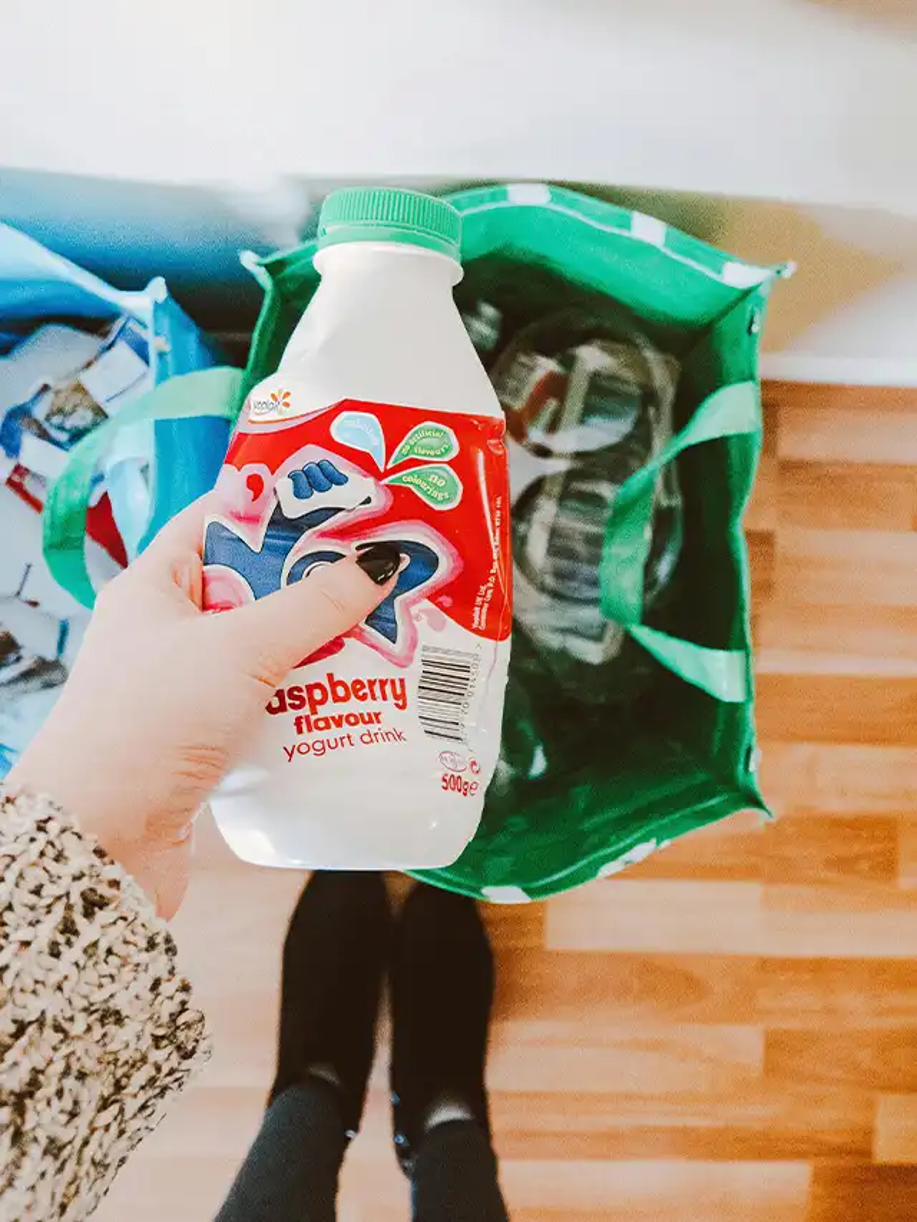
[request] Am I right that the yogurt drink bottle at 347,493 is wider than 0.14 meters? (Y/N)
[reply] N.
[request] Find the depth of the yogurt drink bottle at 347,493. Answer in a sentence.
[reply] Its depth is about 0.359 meters.
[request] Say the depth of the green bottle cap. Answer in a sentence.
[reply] The camera is 0.356 meters from the green bottle cap.
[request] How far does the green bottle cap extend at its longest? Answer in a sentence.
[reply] I make the green bottle cap about 0.037 meters.
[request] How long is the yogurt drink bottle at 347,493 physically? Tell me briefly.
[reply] Somewhere around 0.183 meters.
